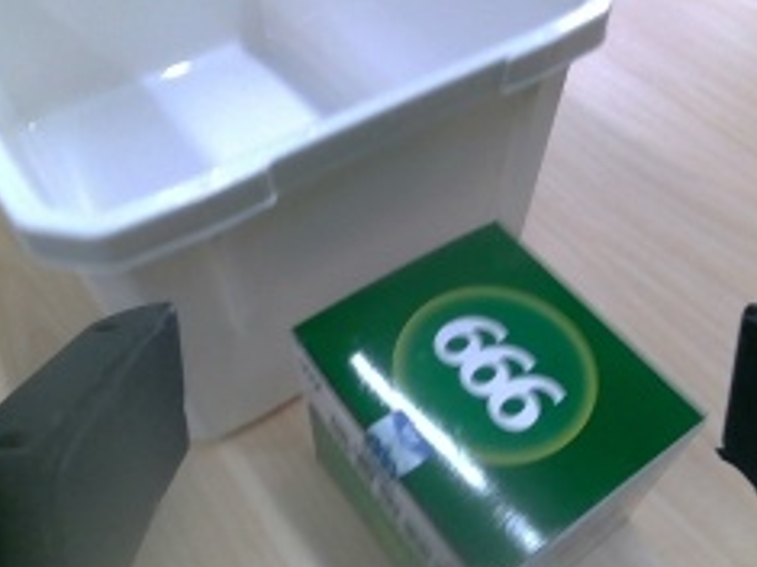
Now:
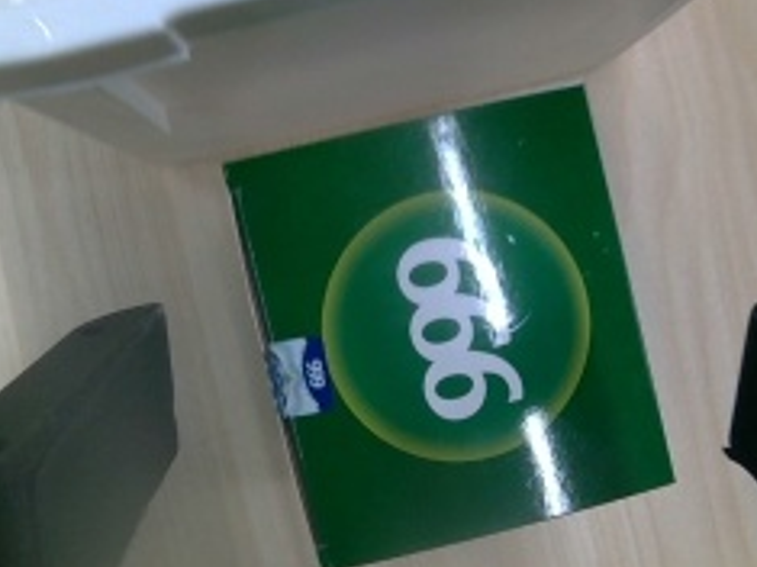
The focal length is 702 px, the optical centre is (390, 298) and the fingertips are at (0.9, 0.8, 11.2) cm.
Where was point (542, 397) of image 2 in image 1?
[578, 394]
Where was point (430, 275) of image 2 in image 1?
[460, 343]
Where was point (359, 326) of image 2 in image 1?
[425, 391]
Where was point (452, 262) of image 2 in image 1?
[472, 330]
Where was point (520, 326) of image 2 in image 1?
[538, 354]
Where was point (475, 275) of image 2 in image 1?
[491, 332]
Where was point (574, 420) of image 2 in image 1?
[610, 400]
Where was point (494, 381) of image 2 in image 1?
[539, 394]
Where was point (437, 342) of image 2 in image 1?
[484, 383]
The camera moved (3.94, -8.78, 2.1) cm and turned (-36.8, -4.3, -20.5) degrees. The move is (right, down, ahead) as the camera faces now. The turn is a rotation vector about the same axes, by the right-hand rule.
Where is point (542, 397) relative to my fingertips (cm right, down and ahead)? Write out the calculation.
Same point in image 1: (578, 394)
Lens distortion: small
With the camera's turn undone = (578, 394) rotated by (36.8, 4.3, 20.5) degrees = (695, 1)
Disparity in y = 1 - 397 = -396 px
Pixels from centre = 1 - 298 = -297 px
Depth = (focal length × move down - pixels from centre × move ahead) / disparity = (702 × (-8.78) - (-297) × 2.1) / (-396) = (-6163.56 - (-623.7)) / (-396) = -5539.86 / (-396) = 14.0 cm
Right of the camera = (x - centre x) × depth / focal length = (542 - 390) × 14.0 / 702 = 3.0 cm
Down from the camera = (y - centre y) × depth / focal length = (397 - 298) × 14.0 / 702 = 2.0 cm
Offset = (right, down, depth) - fingertips = (3.0, 2.0, 14.0) - (0.9, 0.8, 11.2) = (2.1, 1.2, 2.8) cm
Between the fingers? no
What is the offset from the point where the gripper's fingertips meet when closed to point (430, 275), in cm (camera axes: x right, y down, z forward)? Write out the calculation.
Same point in image 1: (460, 343)
Lens distortion: small
With the camera's turn undone = (460, 343) rotated by (36.8, 4.3, 20.5) degrees = (600, -110)
Disparity in y = -110 - 275 = -385 px
Pixels from centre = -110 - 298 = -408 px
Depth = (focal length × move down - pixels from centre × move ahead) / disparity = (702 × (-8.78) - (-408) × 2.1) / (-385) = (-6163.56 - (-856.8)) / (-385) = -5306.76 / (-385) = 13.8 cm
Right of the camera = (x - centre x) × depth / focal length = (430 - 390) × 13.8 / 702 = 0.8 cm
Down from the camera = (y - centre y) × depth / focal length = (275 - 298) × 13.8 / 702 = -0.5 cm
Offset = (right, down, depth) - fingertips = (0.8, -0.5, 13.8) - (0.9, 0.8, 11.2) = (-0.1, -1.3, 2.6) cm
Between the fingers? no
